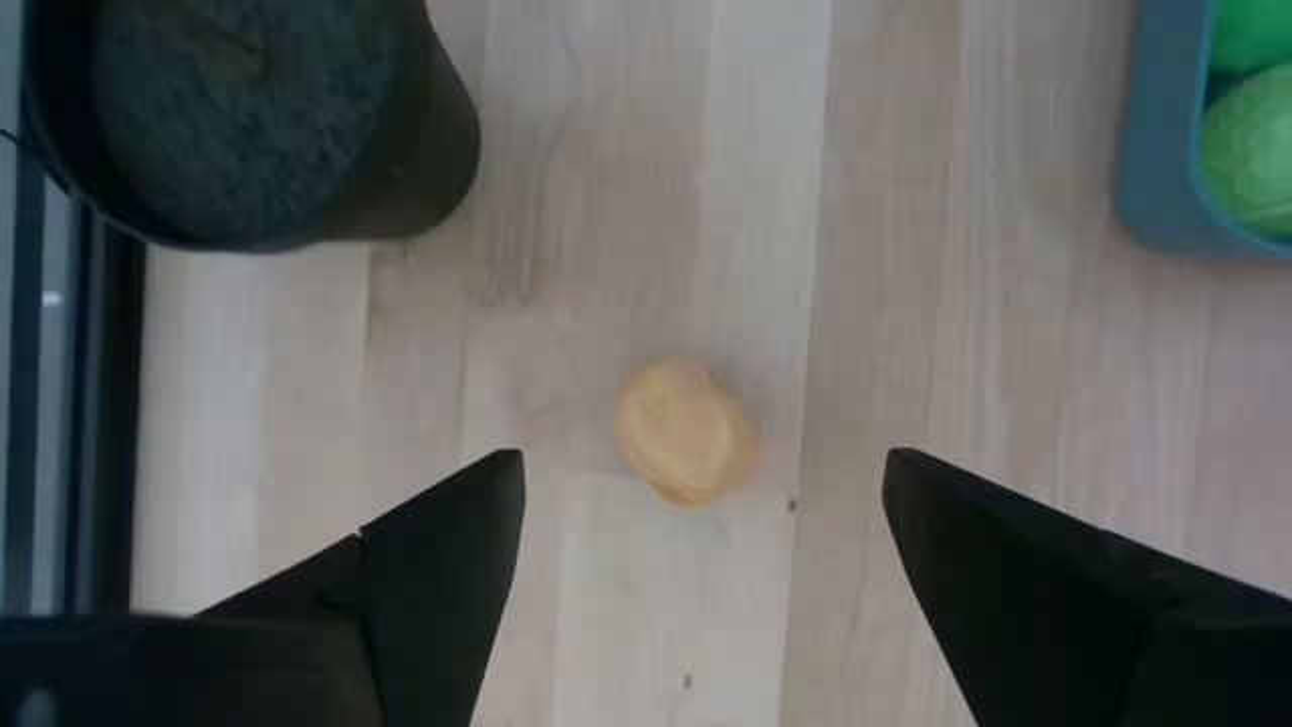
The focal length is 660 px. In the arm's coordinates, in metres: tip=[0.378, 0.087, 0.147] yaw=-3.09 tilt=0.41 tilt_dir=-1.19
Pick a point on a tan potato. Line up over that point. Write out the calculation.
Tan potato: pixel (689, 441)
Where the gripper would land: (730, 438)
Offset right in the image ≈ -0.014 m
Offset up in the image ≈ -0.001 m
Image right, in the arm's axes = (cos(yaw), sin(yaw)) = (cos(-3.09), sin(-3.09)) = (-0.999, -0.052)
Image up, in the arm's axes = (-sin(yaw), cos(yaw)) = (0.052, -0.999)
Move = offset right × image right + offset up × image up = -0.014 × (-0.999, -0.052) + (-0.001) × (0.052, -0.999) = (0.014, 0.002) m
Target = tip + move = (0.378, 0.087) + (0.014, 0.002) = (0.392, 0.089) m
Distance to move = √(0.014² + 0.002²) = 0.014 m
Lined up to begin with (within 0.02 m)? 0.014 < 0.02, so yes
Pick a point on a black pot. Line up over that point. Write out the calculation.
Black pot: pixel (400, 184)
Where the gripper would land: (730, 438)
Offset right in the image ≈ -0.101 m
Offset up in the image ≈ 0.081 m
Image right, in the arm's axes = (cos(yaw), sin(yaw)) = (cos(-3.09), sin(-3.09)) = (-0.999, -0.052)
Image up, in the arm's axes = (-sin(yaw), cos(yaw)) = (0.052, -0.999)
Move = offset right × image right + offset up × image up = -0.101 × (-0.999, -0.052) + 0.081 × (0.052, -0.999) = (0.105, -0.076) m
Target = tip + move = (0.378, 0.087) + (0.105, -0.076) = (0.483, 0.011) m
Distance to move = √(0.105² + (-0.076)²) = 0.130 m
Lined up to begin with (within 0.02 m)? 0.130 ≥ 0.02, so no
